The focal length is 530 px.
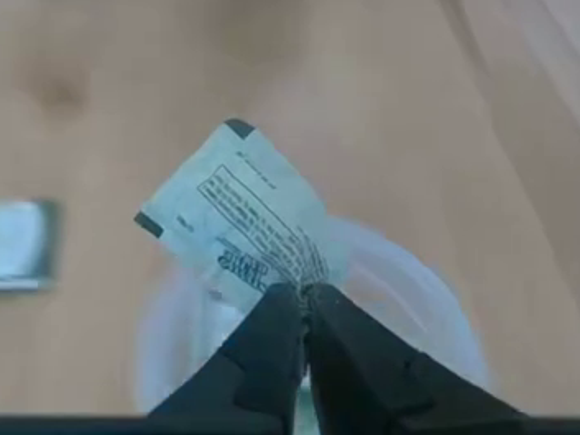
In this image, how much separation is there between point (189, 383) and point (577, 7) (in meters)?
0.445

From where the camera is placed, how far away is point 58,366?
204 millimetres

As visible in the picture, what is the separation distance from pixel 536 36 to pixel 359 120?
16.1cm

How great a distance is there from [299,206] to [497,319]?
0.146 m

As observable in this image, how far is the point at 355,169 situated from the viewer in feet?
0.942

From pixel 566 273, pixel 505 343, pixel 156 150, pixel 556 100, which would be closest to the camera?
pixel 505 343

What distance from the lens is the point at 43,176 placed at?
10.40 inches

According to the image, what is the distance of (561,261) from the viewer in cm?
26.1

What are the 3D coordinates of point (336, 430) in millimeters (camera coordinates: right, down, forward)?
(7, 33, 83)

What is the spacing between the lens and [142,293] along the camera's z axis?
22.8 centimetres

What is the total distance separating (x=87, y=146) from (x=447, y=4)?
0.911 feet

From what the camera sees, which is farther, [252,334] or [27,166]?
[27,166]

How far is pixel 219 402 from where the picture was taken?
0.060m

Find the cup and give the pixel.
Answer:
[396,325]

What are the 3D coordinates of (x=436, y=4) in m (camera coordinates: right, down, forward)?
(0.104, -0.154, 0.399)

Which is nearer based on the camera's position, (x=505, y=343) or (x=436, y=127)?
(x=505, y=343)

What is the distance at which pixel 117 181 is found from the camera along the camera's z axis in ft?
0.876

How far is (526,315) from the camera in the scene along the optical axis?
0.789 ft
